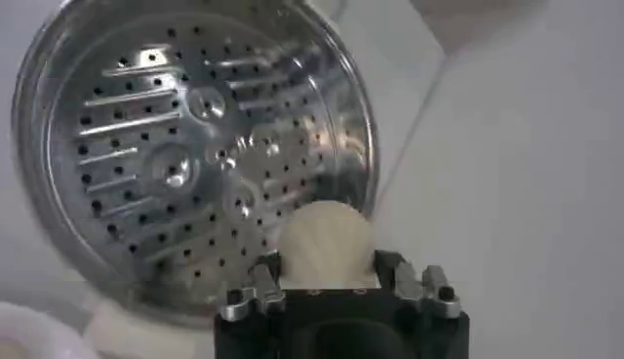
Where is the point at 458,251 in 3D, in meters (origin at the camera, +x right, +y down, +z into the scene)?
(0.196, 0.091, 0.429)

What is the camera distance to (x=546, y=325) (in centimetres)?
30.5

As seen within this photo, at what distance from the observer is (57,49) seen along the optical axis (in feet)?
0.691

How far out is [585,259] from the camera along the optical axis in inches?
12.34

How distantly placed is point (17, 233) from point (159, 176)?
20.1 centimetres

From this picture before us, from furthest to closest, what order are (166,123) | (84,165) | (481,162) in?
(481,162) > (166,123) > (84,165)

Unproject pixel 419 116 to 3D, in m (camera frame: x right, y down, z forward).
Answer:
(0.234, -0.149, 0.703)

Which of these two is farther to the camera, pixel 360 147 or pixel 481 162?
pixel 481 162

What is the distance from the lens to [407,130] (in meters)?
0.681

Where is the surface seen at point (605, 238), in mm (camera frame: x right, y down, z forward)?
(290, 54, 312)

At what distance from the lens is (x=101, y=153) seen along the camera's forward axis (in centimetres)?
26.9

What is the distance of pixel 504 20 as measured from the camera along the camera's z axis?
2.223 ft

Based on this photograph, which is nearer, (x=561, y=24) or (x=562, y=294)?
(x=562, y=294)

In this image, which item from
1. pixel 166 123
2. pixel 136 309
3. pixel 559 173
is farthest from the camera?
pixel 559 173

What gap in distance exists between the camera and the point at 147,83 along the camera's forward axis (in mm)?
293

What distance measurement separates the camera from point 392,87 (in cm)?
66.9

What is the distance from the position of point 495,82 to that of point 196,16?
0.532 metres

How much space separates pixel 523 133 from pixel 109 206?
534 millimetres

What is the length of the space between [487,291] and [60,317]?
49.3 cm

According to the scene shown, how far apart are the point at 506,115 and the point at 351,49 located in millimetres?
303

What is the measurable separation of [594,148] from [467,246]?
0.186 m

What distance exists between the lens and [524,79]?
1.759 ft

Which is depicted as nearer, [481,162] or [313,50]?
[313,50]
